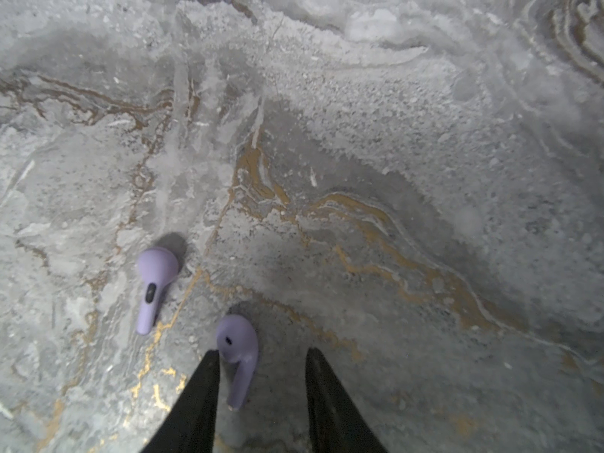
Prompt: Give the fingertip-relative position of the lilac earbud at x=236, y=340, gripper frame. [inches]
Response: left 0.5; up 0.1; forward 0.3

